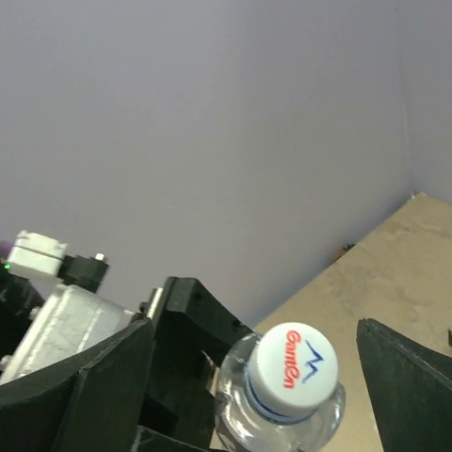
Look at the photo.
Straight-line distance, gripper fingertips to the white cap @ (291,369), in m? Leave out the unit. 0.018
